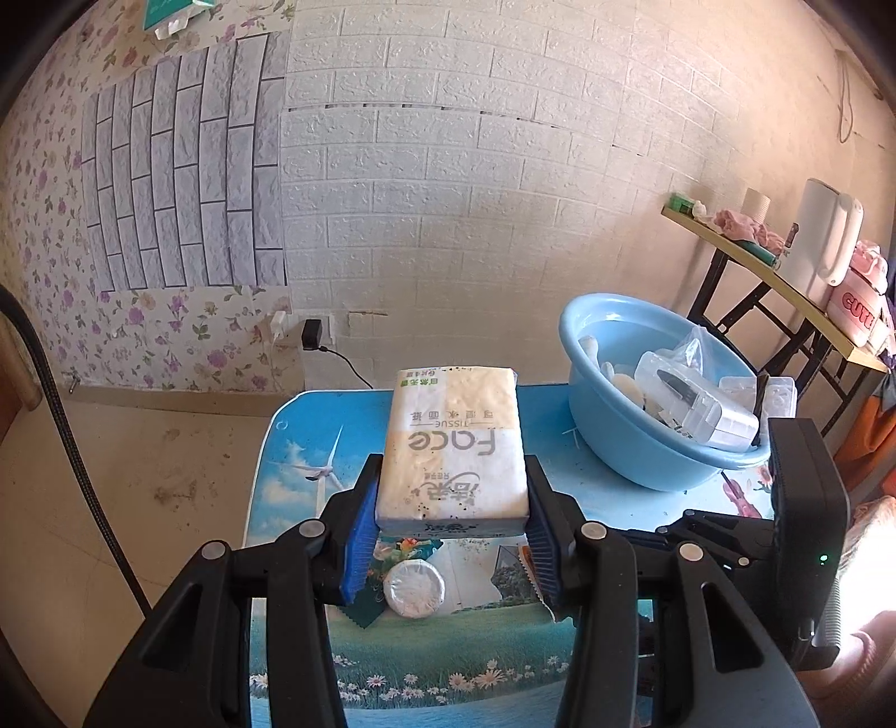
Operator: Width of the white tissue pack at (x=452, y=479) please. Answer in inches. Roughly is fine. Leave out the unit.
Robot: 2
